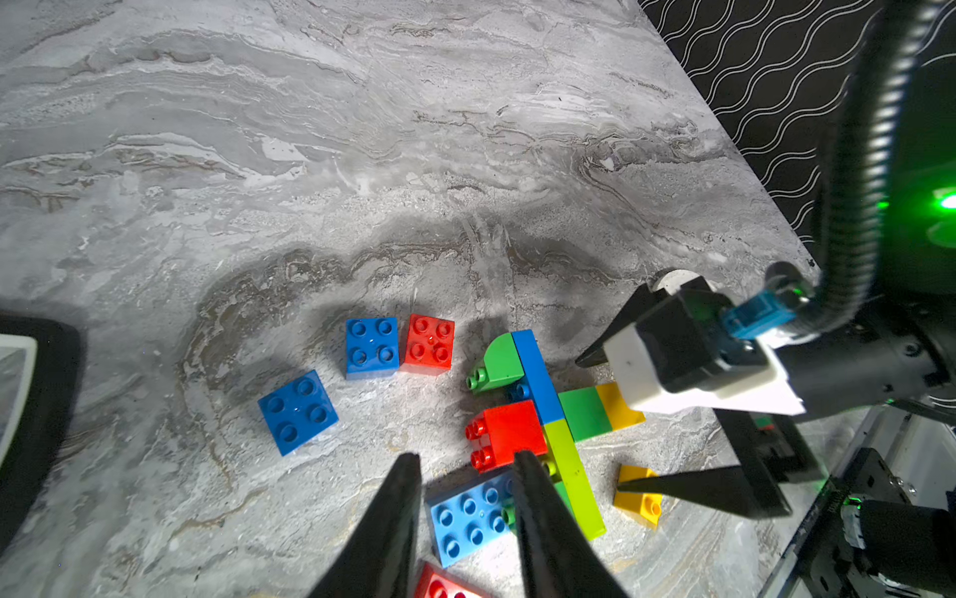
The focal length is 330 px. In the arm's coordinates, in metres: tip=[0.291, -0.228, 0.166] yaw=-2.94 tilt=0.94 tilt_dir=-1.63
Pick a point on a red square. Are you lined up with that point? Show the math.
Red square: pixel (429, 345)
Spot straight below the gripper: (397, 457)
Offset right in the image ≈ 0.011 m
Offset up in the image ≈ 0.064 m
Image right, in the arm's axes = (cos(yaw), sin(yaw)) = (cos(-2.94), sin(-2.94)) = (-0.980, -0.200)
Image up, in the arm's axes = (-sin(yaw), cos(yaw)) = (0.200, -0.980)
Move = offset right · image right + offset up · image up = 0.011 · (-0.980, -0.200) + 0.064 · (0.200, -0.980) = (0.002, -0.065) m
Target = tip + move = (0.291, -0.228) + (0.002, -0.065) = (0.293, -0.293) m
Length of the move = √(0.002² + (-0.065)²) = 0.065 m
Lined up (within 0.02 m)? 0.065 ≥ 0.02, so no
